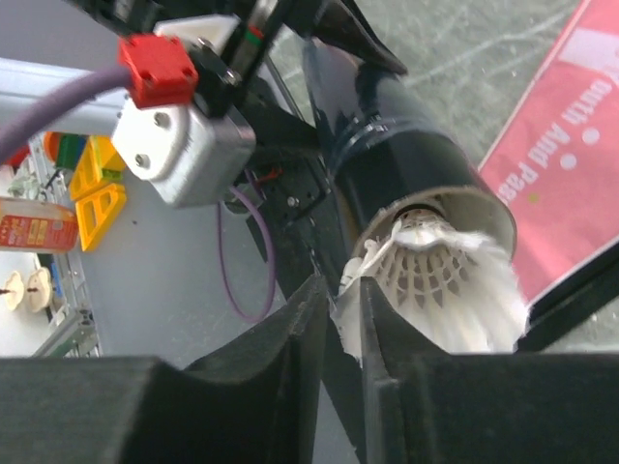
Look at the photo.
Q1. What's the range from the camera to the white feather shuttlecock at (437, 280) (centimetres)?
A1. 16.9 centimetres

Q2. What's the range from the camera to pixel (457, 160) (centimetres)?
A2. 17.0 centimetres

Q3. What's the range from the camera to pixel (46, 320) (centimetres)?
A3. 266.4 centimetres

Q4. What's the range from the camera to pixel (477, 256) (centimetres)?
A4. 15.7 centimetres

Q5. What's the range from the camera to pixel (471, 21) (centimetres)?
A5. 39.4 centimetres

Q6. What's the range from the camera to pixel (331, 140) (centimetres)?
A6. 21.4 centimetres

